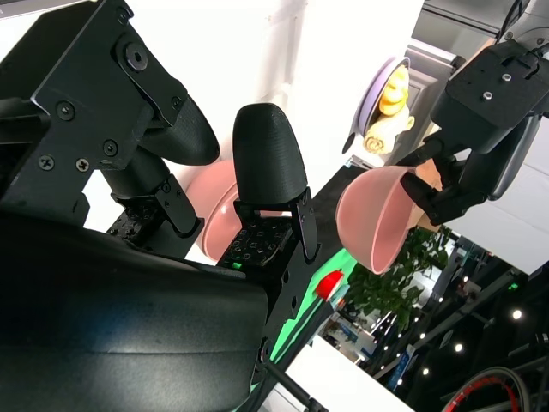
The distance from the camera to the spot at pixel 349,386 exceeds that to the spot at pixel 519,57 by 1.72 meters.
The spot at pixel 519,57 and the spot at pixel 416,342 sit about 5.52 meters from each other.
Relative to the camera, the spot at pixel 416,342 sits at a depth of 4.98 meters.
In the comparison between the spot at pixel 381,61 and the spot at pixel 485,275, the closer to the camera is the spot at pixel 381,61.
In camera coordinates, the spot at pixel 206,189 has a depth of 0.34 meters.
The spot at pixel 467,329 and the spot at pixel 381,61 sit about 5.21 meters from each other.
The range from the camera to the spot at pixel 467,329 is 4.77 meters.
